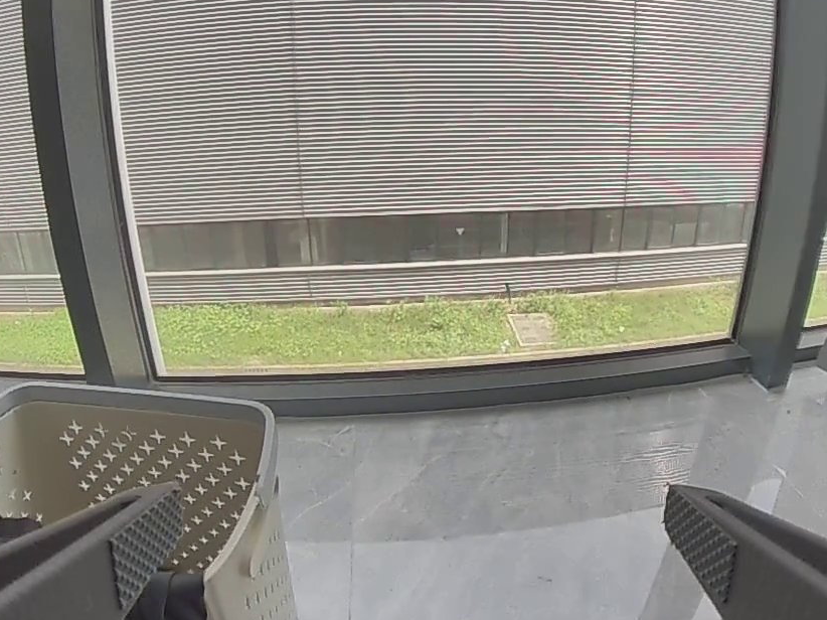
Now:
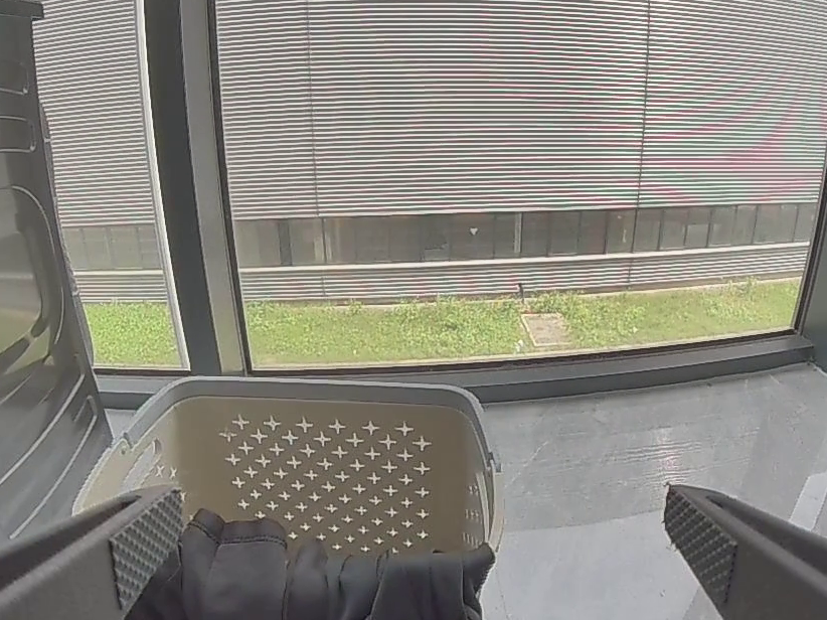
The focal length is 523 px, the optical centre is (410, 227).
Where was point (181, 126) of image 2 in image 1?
[60, 138]
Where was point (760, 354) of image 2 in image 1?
[696, 364]
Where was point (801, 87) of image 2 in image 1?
[729, 79]
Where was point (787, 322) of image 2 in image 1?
[726, 330]
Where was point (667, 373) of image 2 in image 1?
[583, 385]
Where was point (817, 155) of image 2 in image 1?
[751, 152]
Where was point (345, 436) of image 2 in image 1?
[167, 445]
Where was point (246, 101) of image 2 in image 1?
[135, 110]
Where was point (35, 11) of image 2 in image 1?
out of view
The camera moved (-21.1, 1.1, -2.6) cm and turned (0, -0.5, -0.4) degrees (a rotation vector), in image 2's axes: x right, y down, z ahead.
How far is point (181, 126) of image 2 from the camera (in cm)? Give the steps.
In image 1: (60, 138)
Lens distortion: too large to triangulate
Estimated depth ≈ 82.2 cm
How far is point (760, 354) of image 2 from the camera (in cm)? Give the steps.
In image 1: (696, 364)
Lens distortion: too large to triangulate
Estimated depth ≈ 114.0 cm
